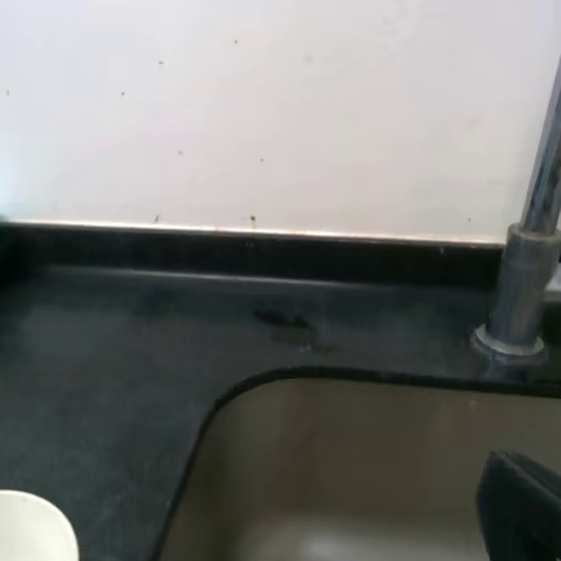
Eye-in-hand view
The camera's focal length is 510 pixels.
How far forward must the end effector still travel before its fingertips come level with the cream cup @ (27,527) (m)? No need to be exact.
approximately 0.05m
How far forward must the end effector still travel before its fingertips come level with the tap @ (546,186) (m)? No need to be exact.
approximately 0.28m
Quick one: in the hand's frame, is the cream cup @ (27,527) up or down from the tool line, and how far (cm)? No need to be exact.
9cm down
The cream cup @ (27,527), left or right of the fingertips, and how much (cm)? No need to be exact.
8cm to the left
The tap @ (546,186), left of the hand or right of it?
right
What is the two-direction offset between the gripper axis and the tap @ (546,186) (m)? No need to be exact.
0.21m to the right; 0.03m down
